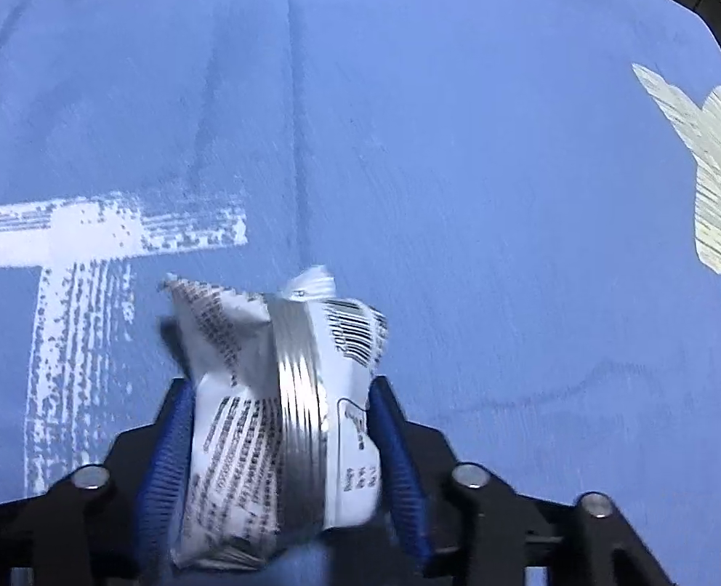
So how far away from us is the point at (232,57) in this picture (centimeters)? about 18 centimeters
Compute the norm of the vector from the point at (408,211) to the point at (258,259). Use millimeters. about 57 millimeters
